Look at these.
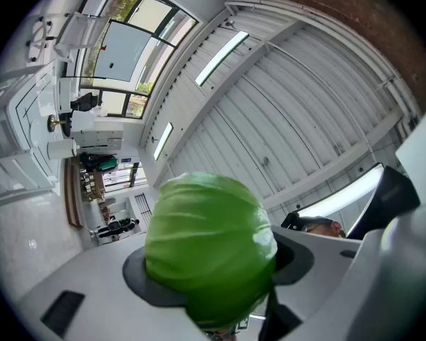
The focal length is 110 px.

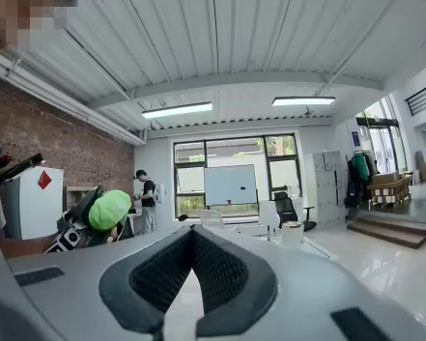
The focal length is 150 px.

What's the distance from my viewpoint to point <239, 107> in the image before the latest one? ~1.59m
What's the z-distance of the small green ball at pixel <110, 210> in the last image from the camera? ~0.24m
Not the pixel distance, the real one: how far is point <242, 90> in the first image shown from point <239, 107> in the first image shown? ~0.29m
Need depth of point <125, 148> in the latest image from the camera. ~3.36m
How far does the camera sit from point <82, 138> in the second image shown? ~1.99m
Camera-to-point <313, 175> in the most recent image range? ~3.26m
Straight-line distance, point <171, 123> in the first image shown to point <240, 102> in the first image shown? ~1.45m
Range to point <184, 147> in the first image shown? ~2.52m
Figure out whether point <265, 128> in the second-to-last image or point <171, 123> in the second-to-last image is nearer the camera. point <265, 128> in the second-to-last image
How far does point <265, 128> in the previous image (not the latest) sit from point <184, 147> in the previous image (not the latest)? ~1.81m
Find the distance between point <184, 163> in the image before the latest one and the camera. ~2.59m
